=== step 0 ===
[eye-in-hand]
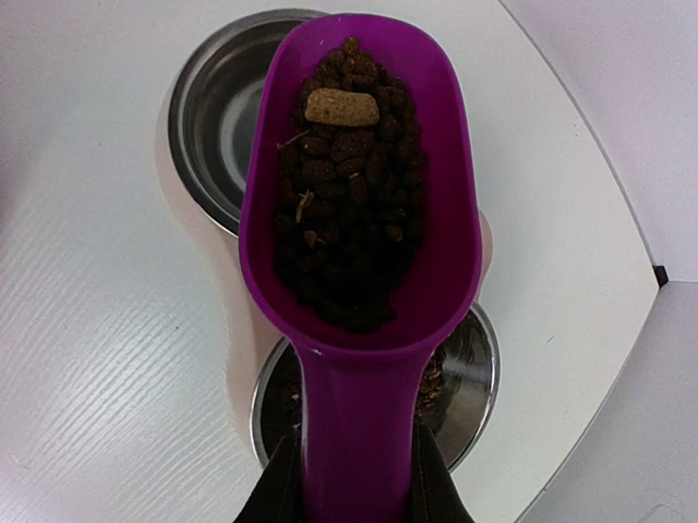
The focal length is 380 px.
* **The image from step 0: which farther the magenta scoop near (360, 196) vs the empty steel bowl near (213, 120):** the empty steel bowl
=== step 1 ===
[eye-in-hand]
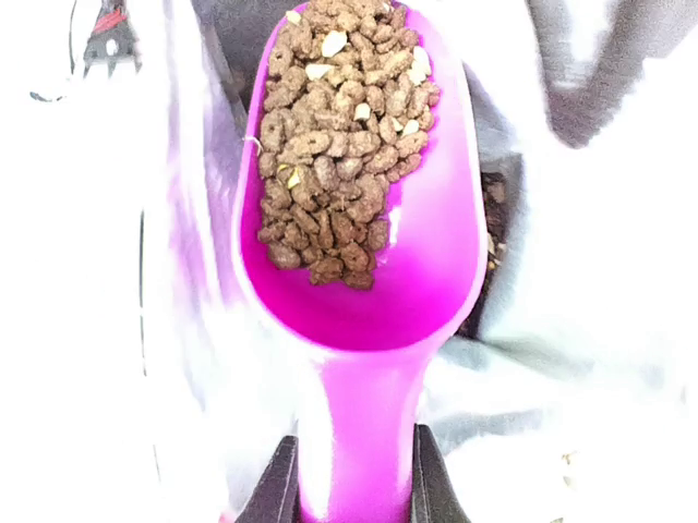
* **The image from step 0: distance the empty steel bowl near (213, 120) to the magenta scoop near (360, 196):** 12cm
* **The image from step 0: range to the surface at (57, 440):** 18cm
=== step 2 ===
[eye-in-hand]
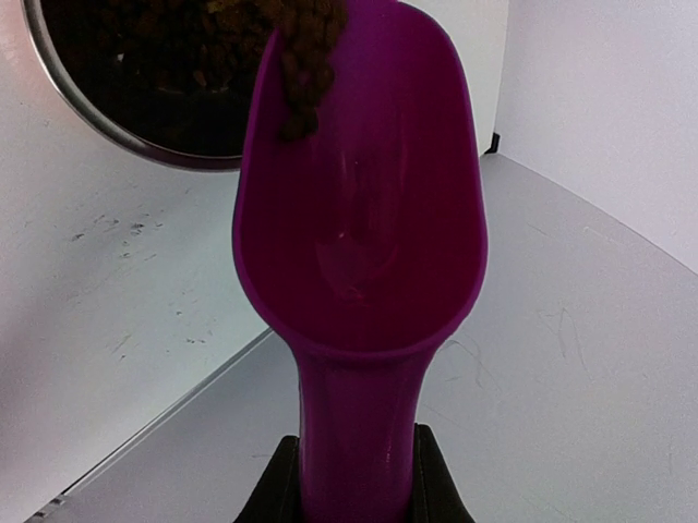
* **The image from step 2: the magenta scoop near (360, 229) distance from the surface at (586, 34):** 38cm
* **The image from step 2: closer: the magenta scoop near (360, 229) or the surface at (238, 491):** the magenta scoop near (360, 229)
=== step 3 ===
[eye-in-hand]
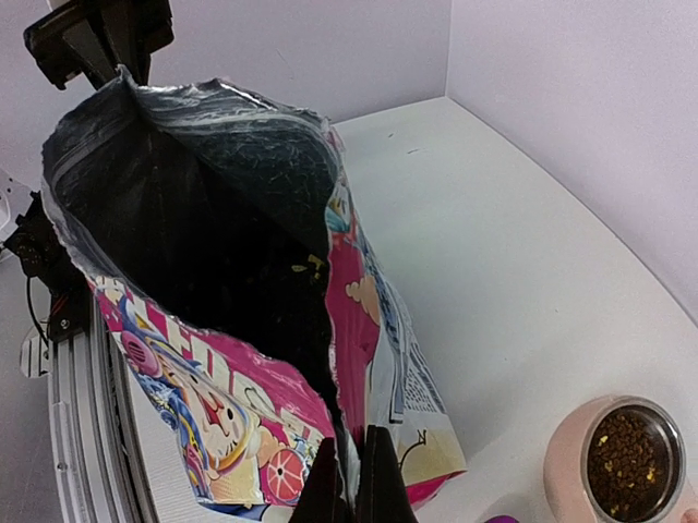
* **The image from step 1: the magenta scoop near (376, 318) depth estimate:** 9cm
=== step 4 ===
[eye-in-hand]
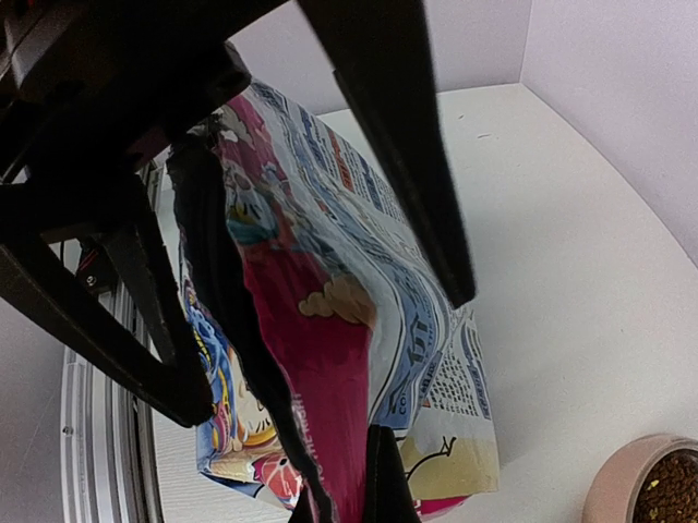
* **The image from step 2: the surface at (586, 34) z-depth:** 29cm
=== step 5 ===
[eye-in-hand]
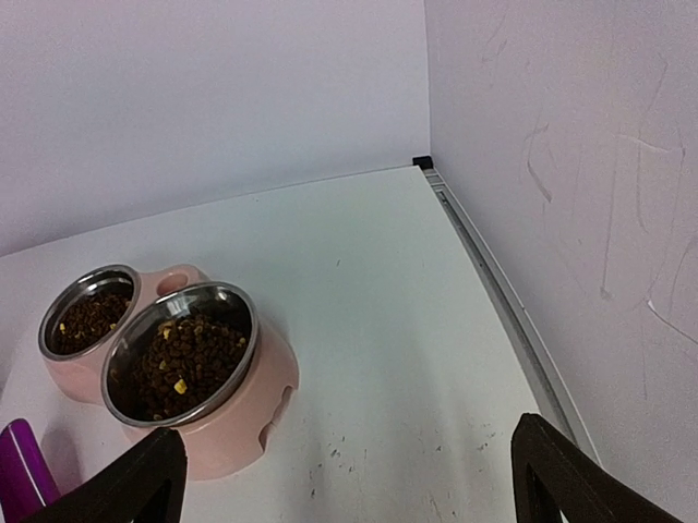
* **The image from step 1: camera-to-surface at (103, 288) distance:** 28cm
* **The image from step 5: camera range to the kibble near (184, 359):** 27cm
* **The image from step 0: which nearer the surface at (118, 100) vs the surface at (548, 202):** the surface at (118, 100)
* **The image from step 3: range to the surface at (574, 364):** 36cm
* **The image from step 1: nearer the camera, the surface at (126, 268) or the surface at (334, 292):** the surface at (334, 292)
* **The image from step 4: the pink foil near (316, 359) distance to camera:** 7cm
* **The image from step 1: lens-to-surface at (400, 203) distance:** 11cm
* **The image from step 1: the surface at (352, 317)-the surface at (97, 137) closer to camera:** the surface at (352, 317)
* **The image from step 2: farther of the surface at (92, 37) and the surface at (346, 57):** the surface at (346, 57)
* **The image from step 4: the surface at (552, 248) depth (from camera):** 41cm
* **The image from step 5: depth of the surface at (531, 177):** 29cm
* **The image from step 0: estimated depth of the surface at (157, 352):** 20cm
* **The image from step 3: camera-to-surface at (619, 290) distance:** 42cm
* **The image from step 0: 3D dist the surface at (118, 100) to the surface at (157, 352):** 16cm
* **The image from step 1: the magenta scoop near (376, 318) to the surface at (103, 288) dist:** 28cm
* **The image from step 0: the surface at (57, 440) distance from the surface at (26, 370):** 5cm
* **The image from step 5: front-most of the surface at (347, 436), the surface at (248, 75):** the surface at (347, 436)
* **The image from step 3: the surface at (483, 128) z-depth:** 66cm
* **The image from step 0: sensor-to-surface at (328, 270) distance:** 10cm
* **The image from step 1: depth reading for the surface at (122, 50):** 30cm
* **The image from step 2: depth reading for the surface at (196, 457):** 28cm
